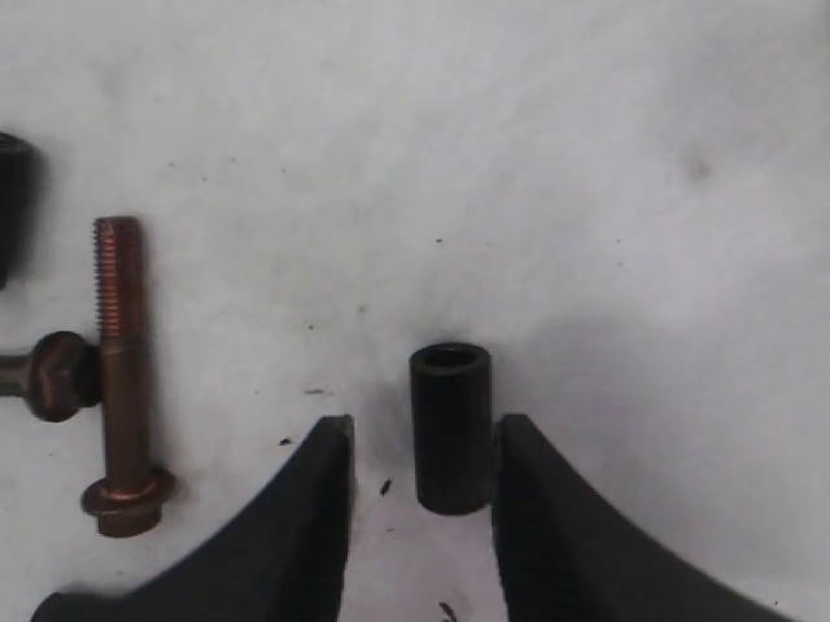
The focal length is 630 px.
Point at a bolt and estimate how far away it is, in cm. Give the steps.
Pixel: (125, 502)
Opposite edges: (126, 536), (140, 228)
Span in the image = √((140 - 126)² + (536 - 228)²) = 308 px
Actual span ≈ 7.7 cm
Distance from the camera = focal length · actual span / span in the image = 630 · 7.7 / 308 = 15.8 cm
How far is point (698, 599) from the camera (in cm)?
6.5
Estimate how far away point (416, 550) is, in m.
0.175
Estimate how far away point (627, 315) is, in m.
0.151
